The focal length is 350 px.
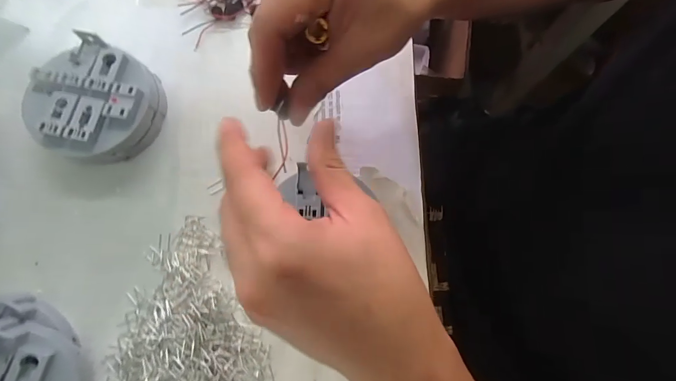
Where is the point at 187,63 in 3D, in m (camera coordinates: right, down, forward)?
(-0.146, -0.123, 0.338)

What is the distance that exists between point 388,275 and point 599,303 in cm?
27.9

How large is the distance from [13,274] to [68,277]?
4.4cm

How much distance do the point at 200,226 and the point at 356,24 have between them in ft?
0.689

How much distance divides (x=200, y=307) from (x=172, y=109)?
0.183 meters

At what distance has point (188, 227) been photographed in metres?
0.304

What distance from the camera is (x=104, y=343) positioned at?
0.282 meters

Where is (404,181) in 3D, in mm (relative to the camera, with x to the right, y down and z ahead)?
(59, -8, 312)

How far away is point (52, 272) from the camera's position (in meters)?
0.293

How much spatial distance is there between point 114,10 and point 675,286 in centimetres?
57.3

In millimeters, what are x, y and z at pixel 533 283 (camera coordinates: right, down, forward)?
(196, 93, 348)

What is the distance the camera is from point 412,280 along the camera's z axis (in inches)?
6.38

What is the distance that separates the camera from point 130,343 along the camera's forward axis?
0.276m

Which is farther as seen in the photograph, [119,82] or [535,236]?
[535,236]

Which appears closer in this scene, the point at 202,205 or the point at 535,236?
the point at 202,205

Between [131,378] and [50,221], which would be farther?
[50,221]

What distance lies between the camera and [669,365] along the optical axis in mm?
272

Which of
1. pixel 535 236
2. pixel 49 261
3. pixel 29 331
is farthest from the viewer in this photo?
pixel 535 236

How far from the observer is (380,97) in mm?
327

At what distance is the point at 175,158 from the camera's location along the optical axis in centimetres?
32.0

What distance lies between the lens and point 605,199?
341 millimetres

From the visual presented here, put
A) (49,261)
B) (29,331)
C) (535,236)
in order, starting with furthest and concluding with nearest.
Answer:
(535,236) > (49,261) > (29,331)

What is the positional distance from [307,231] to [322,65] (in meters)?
0.113
